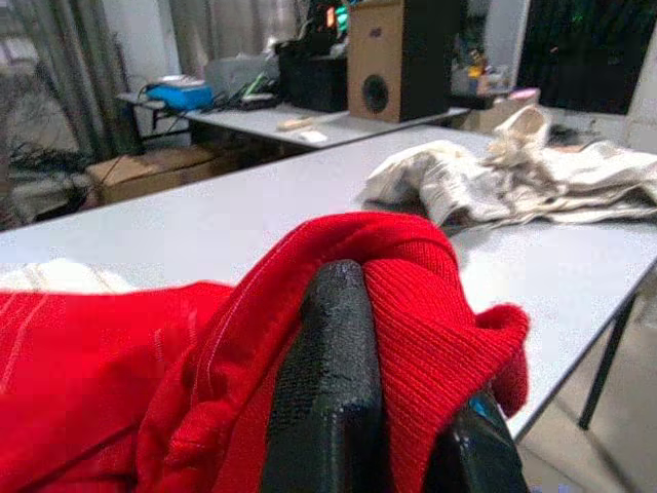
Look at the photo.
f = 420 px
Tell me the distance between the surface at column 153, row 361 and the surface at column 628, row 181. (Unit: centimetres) 67.8 cm
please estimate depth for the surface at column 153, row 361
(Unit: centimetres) 16.2 cm
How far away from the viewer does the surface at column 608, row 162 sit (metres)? 0.611 m
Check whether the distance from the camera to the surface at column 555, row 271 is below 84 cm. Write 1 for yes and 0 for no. 1
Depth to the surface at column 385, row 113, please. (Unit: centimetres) 121.0 cm
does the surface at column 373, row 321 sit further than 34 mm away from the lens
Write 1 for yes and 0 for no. 1
